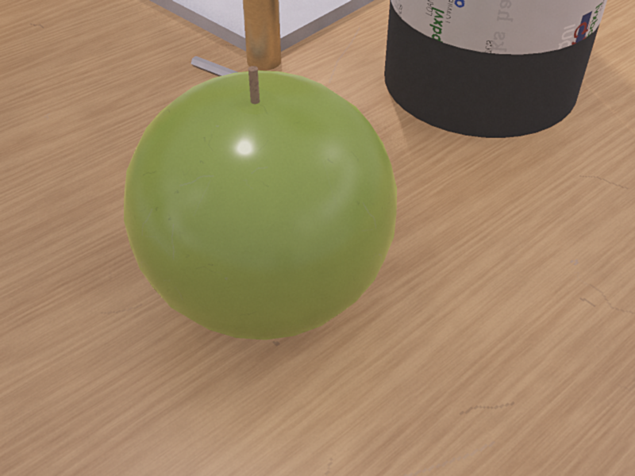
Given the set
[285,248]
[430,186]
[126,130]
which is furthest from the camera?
[126,130]

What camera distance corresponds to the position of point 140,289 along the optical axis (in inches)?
9.94

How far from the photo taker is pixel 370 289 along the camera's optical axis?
0.25 meters

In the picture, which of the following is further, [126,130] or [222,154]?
[126,130]

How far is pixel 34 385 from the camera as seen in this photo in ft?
0.74

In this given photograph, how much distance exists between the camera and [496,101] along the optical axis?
0.982 ft

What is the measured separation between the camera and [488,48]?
0.929 feet

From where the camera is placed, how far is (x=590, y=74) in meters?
0.35

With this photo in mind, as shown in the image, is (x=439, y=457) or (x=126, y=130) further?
(x=126, y=130)

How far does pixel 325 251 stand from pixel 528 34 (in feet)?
0.46

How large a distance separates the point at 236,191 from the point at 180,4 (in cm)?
22.3

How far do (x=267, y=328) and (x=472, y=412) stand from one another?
66 millimetres

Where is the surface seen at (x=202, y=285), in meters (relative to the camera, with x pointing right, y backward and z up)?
(-0.030, -0.196, -0.012)

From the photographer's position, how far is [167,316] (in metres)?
0.24

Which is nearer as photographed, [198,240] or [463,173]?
[198,240]

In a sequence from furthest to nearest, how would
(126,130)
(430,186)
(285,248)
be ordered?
(126,130) > (430,186) > (285,248)

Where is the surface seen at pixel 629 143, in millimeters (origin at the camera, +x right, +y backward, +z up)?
(130, -310, 39)

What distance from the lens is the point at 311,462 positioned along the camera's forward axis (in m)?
0.21

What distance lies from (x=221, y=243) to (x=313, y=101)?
0.157 feet

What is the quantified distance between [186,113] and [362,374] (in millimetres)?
94

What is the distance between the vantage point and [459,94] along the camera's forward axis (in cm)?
30.1

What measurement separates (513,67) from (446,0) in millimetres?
37

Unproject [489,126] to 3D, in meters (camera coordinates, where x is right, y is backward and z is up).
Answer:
(0.071, -0.308, 0.046)
